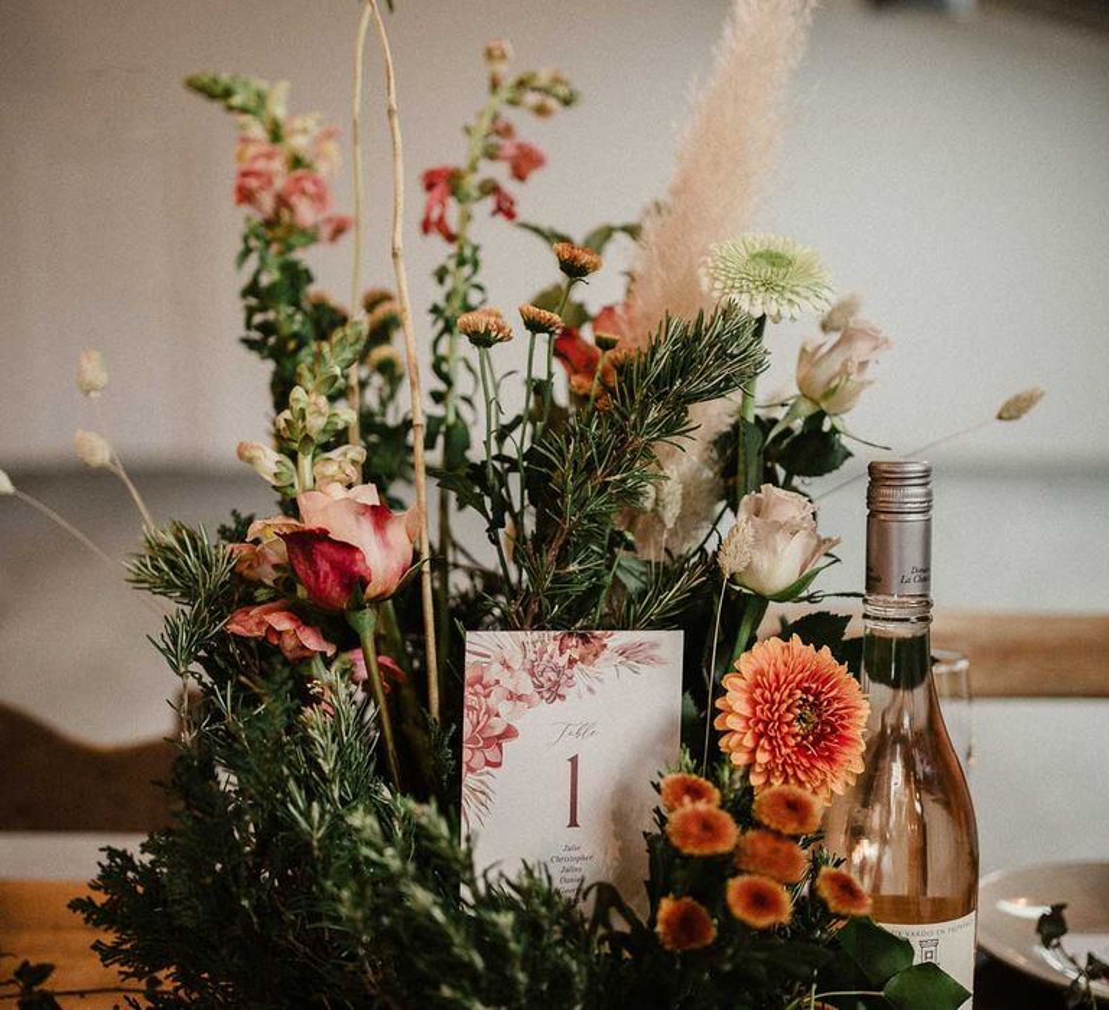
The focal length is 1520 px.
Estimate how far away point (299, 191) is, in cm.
92.2
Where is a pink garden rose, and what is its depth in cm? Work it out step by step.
Pixel: (350, 544)
Opposite edges: (286, 547), (413, 543)
Size in pixels = sqrt((413 - 286)^2 + (547 - 543)^2) = 127 px
Physical size ≈ 5.6 cm
Distance from the camera = focal length * physical size / size in pixels = 1520 * 5.6 / 127 = 67.0 cm
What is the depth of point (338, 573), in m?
0.66
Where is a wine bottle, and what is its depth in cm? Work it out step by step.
Pixel: (909, 743)
Opposite edges: (887, 462), (969, 1003)
Size in pixels = sqrt((969 - 887)^2 + (1003 - 462)^2) = 547 px
Physical size ≈ 27.3 cm
Distance from the camera = focal length * physical size / size in pixels = 1520 * 27.3 / 547 = 75.9 cm
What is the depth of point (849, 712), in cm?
68.0
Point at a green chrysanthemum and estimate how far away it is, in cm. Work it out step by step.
Pixel: (767, 276)
Opposite edges: (703, 264), (831, 289)
Size in pixels = sqrt((831 - 703)^2 + (289 - 264)^2) = 130 px
Physical size ≈ 6.1 cm
Distance from the camera = focal length * physical size / size in pixels = 1520 * 6.1 / 130 = 71.3 cm
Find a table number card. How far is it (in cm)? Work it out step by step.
Pixel: (569, 751)
Opposite edges: (555, 883), (586, 632)
Size in pixels = sqrt((586 - 555)^2 + (883 - 632)^2) = 253 px
Physical size ≈ 11.7 cm
Distance from the camera = focal length * physical size / size in pixels = 1520 * 11.7 / 253 = 70.3 cm
